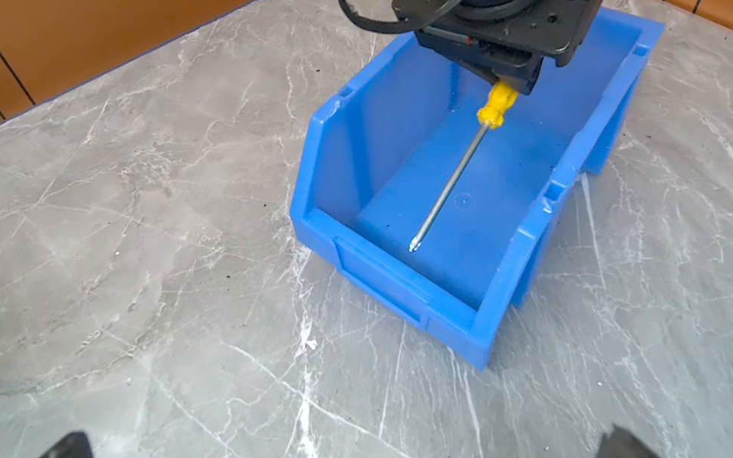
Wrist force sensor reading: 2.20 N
Which of pixel <575, 2> and the grey marble table near <187, 356> is the camera farther from?
The grey marble table near <187, 356>.
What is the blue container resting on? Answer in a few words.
A grey marbled surface
What is the depth separation between pixel <2, 431> and pixel <182, 210>, the farther of the two in centimeters?
Approximately 9.3 centimetres.
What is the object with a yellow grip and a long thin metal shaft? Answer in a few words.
A screwdriver
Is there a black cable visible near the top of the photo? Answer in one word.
Yes
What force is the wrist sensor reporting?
The wrist sensor is reporting a force of 2.20 N.
how much farther is pixel <74, 152> compared to pixel <401, 401>
(Unit: centimeters)
Approximately 15.0 centimetres.
